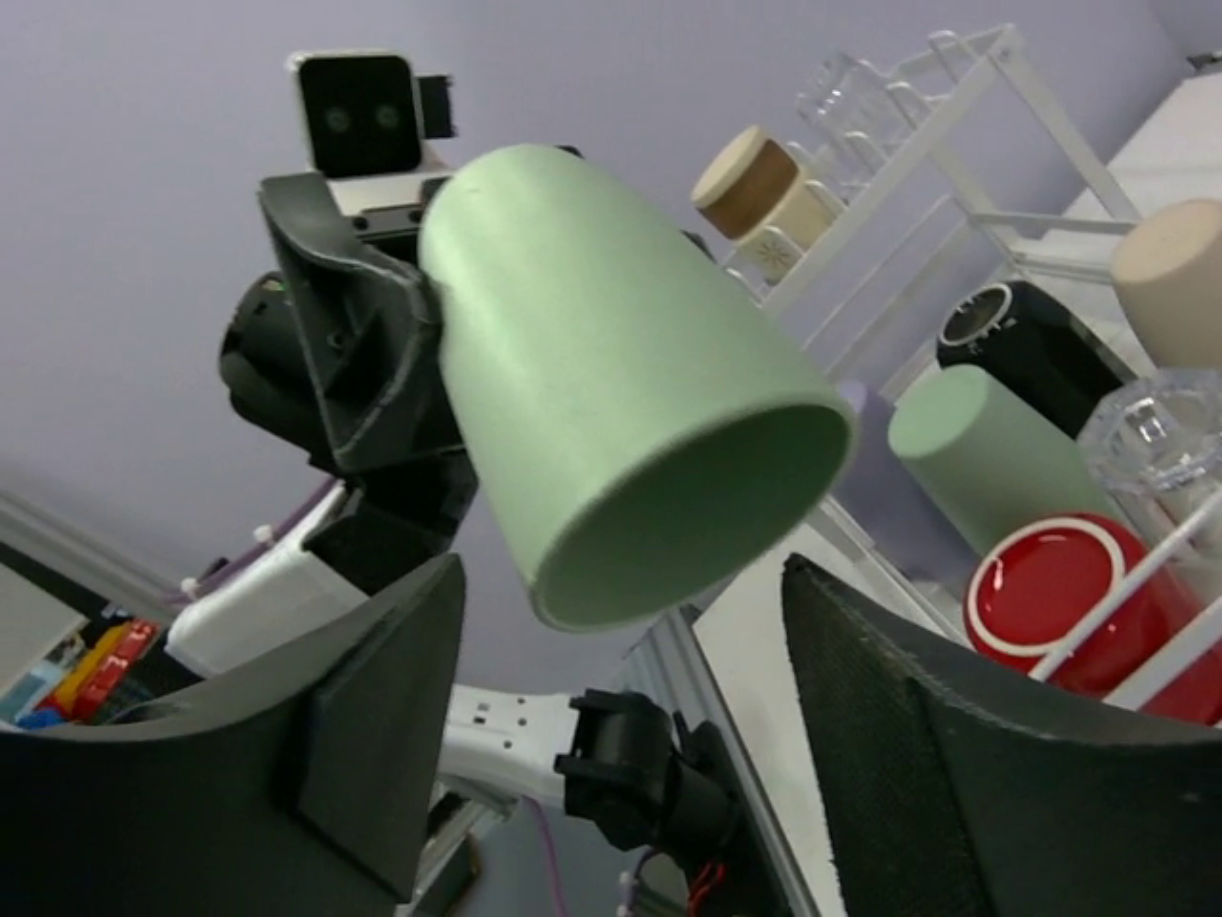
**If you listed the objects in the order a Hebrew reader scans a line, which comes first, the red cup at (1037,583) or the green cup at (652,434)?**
the red cup

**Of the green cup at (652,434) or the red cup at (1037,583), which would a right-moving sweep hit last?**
the red cup

